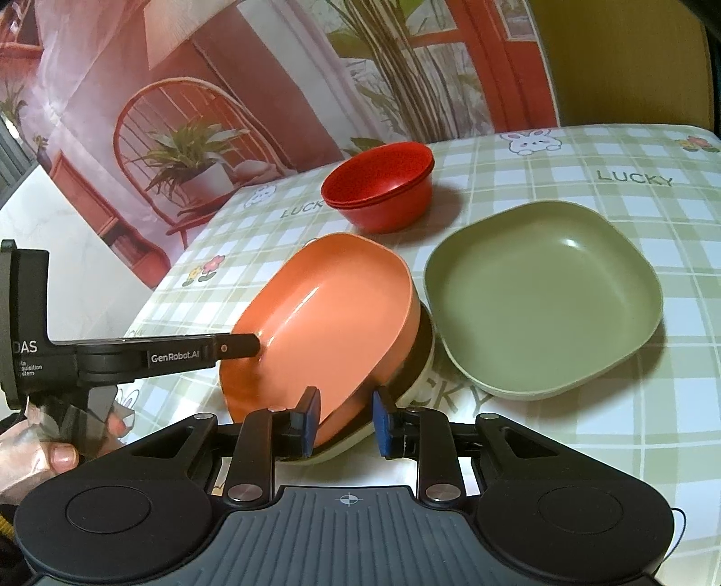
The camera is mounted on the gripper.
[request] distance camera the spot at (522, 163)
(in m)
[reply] about 0.320 m
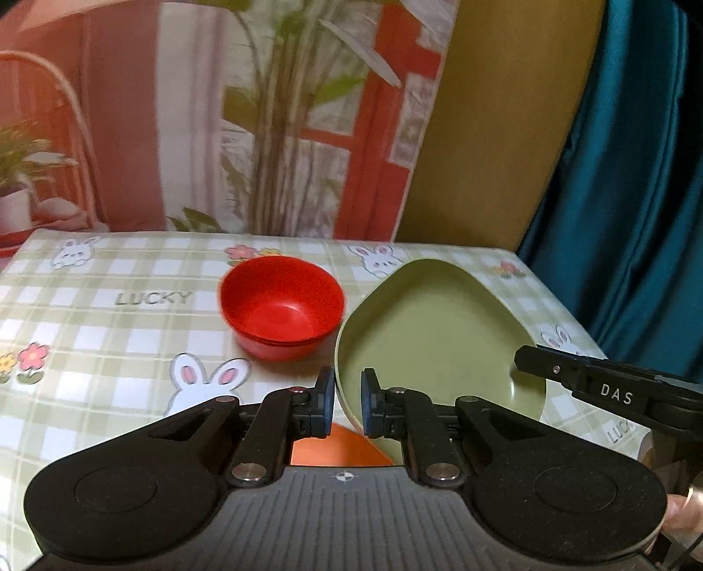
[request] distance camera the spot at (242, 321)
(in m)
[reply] about 0.288 m
